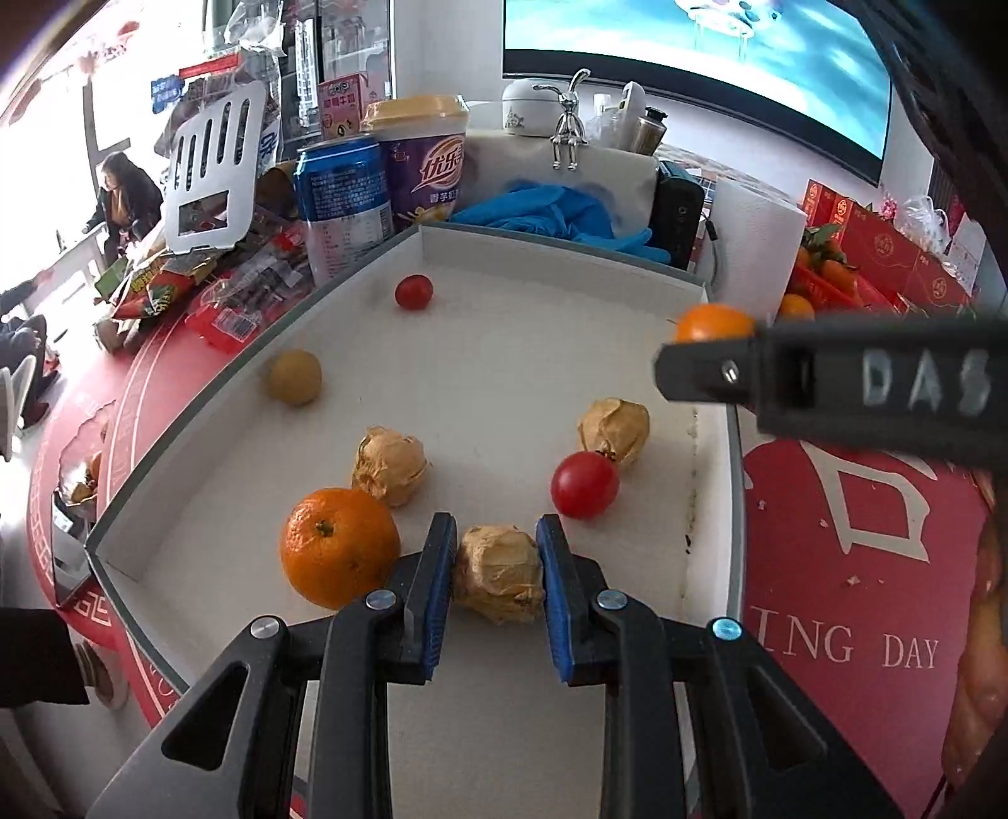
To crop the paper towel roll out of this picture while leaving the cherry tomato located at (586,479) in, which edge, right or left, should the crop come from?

right

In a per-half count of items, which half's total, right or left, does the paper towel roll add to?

right

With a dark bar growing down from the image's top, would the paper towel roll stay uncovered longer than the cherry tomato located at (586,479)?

no

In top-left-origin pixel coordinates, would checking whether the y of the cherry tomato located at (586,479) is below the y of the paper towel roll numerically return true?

no

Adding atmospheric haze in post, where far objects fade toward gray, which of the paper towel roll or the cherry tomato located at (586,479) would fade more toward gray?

the paper towel roll

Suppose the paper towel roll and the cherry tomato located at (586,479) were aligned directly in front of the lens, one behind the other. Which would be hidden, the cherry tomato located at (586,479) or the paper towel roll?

the paper towel roll

